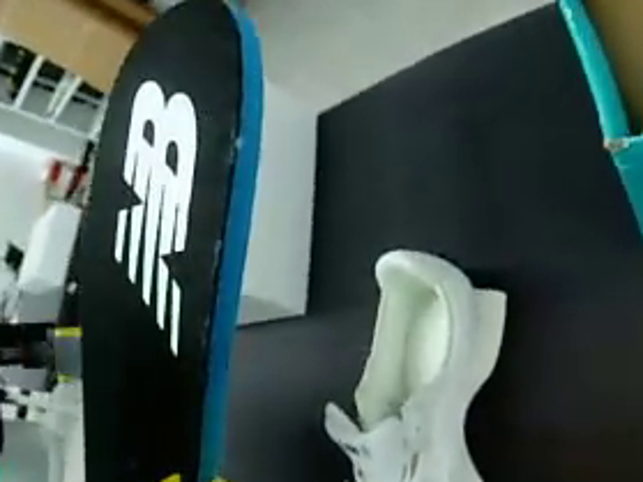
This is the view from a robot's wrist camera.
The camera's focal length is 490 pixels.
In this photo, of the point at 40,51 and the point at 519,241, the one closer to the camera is the point at 519,241.
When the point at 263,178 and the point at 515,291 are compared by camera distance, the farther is the point at 263,178.
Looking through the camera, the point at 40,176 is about 451.6 centimetres away.
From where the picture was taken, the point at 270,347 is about 62.1 centimetres away.
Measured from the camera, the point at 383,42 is 191.8 centimetres away.
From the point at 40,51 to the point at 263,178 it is 345.8 centimetres.
